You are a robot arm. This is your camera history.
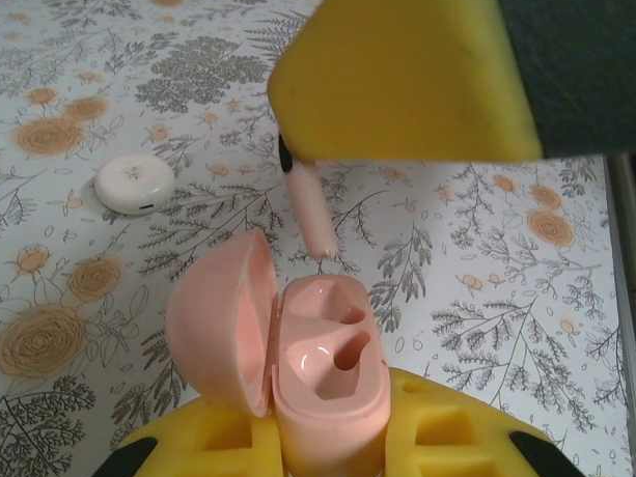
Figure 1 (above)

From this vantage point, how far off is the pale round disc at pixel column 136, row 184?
Maybe 10.2 in.
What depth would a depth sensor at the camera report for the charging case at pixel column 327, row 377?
Approximately 2.8 in.
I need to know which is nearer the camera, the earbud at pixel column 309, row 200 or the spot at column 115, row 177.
The nearer one is the earbud at pixel column 309, row 200.
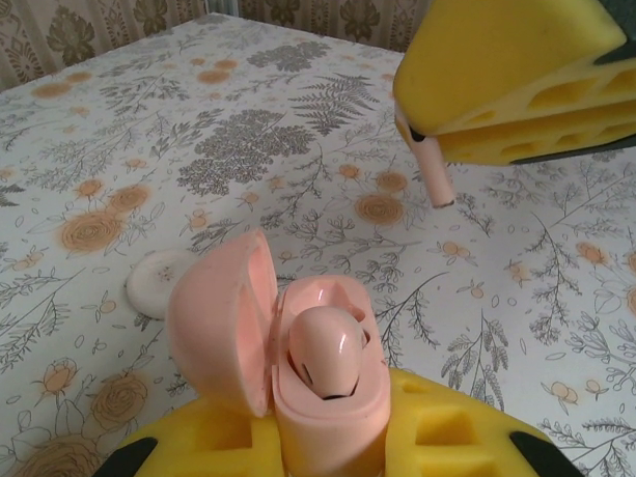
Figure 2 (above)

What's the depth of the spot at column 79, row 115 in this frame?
Looks like 16.7 in.
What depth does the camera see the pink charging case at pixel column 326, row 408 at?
2.5 in, roughly.
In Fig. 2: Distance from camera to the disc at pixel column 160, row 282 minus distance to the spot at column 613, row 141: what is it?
The disc at pixel column 160, row 282 sits 5.3 in further back.
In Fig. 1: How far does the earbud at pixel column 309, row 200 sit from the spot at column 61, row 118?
Straight line: 13.1 in.
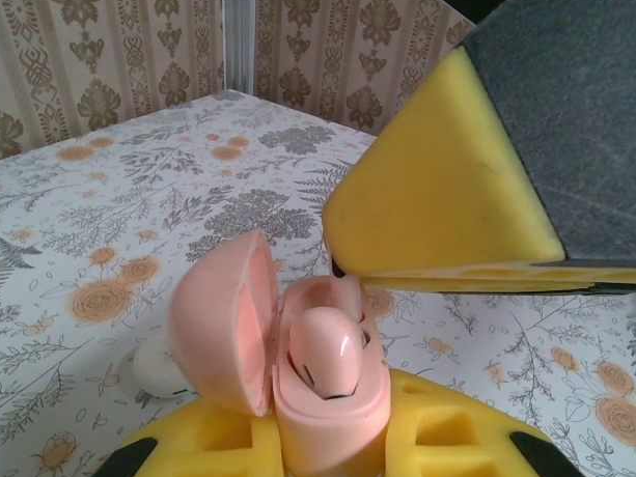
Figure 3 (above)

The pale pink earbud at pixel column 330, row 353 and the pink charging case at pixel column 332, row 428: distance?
0.4 in or so.
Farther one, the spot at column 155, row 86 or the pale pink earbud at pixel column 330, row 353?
The spot at column 155, row 86, I'd say.
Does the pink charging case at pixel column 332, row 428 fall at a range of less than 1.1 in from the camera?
No.
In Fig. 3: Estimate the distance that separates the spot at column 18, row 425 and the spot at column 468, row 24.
Straight line: 25.6 in.
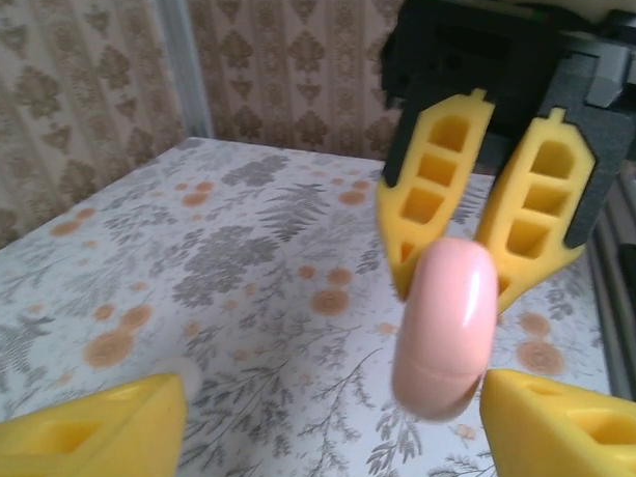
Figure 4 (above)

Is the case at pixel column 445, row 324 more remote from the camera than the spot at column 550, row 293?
No.
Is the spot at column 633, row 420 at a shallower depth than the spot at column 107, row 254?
Yes.
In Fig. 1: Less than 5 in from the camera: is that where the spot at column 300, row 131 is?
Yes.
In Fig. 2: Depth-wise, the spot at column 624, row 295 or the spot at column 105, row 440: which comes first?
Pretty sure it's the spot at column 105, row 440.
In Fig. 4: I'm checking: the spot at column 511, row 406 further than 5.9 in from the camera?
No.
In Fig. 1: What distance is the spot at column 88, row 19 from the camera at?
Roughly 16.9 in.
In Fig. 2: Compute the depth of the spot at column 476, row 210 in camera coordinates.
13.0 in.
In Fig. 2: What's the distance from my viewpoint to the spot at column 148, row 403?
Somewhere near 8.3 in.
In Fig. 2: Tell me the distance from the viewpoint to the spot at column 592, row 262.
That's 11.5 in.
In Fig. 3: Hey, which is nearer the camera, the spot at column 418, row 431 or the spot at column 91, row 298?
The spot at column 418, row 431 sits closer.
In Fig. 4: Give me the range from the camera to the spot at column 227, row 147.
That's 31.0 in.
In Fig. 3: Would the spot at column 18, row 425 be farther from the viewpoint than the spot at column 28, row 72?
No.
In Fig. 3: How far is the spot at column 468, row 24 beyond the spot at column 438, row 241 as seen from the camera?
Looks like 19.7 in.
